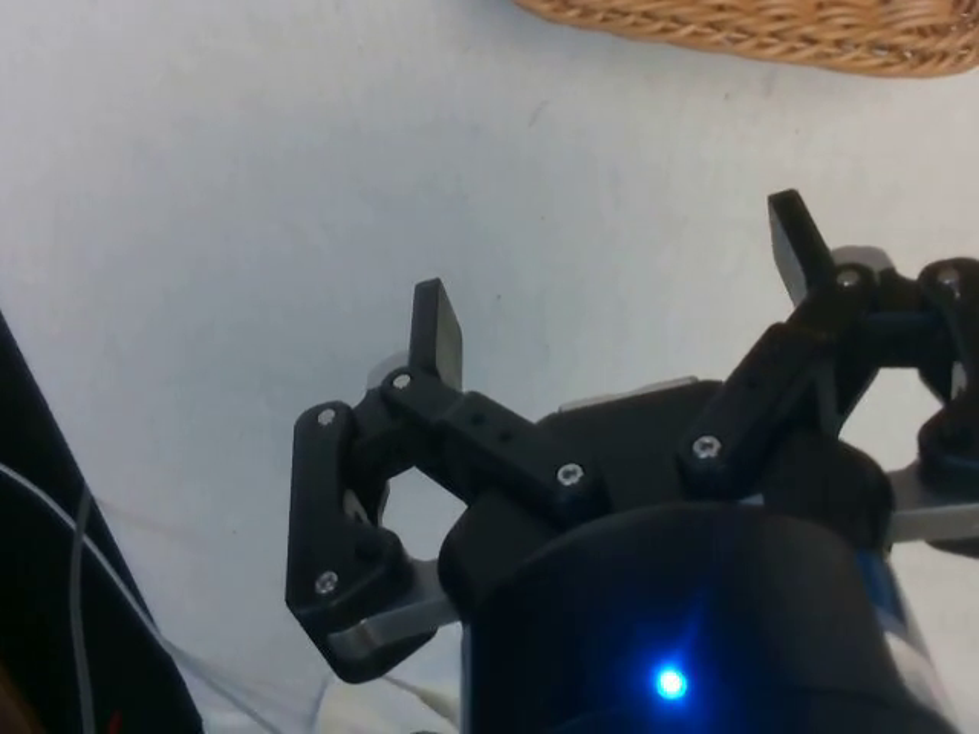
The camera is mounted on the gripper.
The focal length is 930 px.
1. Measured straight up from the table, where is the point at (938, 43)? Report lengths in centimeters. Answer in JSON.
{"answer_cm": 7}
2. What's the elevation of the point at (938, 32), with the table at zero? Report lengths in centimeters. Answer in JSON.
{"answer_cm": 6}
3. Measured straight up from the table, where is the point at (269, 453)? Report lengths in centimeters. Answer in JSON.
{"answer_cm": 0}
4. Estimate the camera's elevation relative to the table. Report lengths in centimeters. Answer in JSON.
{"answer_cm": 40}
